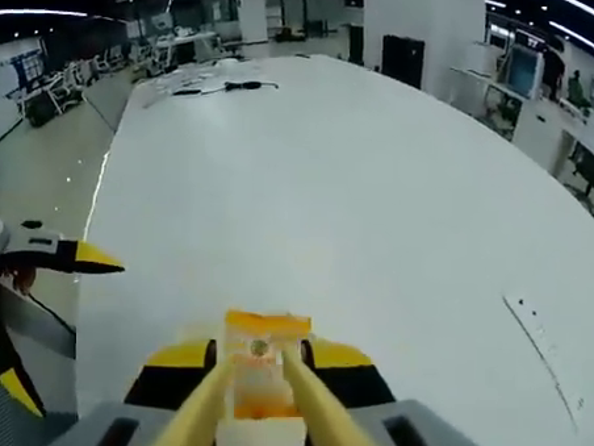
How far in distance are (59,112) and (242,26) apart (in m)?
4.228

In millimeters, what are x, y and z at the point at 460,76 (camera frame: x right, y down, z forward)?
(1729, -1454, 2183)

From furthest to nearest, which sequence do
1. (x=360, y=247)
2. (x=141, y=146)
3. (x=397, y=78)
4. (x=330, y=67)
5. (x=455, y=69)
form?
(x=397, y=78) > (x=455, y=69) > (x=330, y=67) > (x=141, y=146) > (x=360, y=247)

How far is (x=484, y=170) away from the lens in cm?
56.5

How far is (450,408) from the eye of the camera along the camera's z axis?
0.720 feet

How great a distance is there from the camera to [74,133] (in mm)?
2910

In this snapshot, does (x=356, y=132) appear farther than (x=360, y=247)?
Yes

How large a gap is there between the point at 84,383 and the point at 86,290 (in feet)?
0.488

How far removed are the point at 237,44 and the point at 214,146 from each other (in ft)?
18.513

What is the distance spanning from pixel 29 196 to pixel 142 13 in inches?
188.31

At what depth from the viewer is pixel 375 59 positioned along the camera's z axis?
2.653 m

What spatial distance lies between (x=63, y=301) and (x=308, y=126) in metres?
1.669

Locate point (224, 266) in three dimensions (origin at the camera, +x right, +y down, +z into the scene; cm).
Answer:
(-9.8, 5.9, 36.2)

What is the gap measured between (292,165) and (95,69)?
20.817 ft

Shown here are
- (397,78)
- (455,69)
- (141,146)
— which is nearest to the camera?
(141,146)

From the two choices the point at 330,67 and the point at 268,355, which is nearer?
the point at 268,355

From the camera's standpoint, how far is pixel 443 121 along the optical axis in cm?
76.6

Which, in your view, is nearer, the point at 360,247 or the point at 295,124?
the point at 360,247

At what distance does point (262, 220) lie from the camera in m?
0.428

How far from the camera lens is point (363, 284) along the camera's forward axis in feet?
1.133

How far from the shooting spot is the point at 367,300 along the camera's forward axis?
0.328 meters

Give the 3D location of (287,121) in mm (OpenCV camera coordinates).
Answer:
(-22, -270, 707)

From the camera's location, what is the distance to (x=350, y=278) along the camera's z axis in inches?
13.90
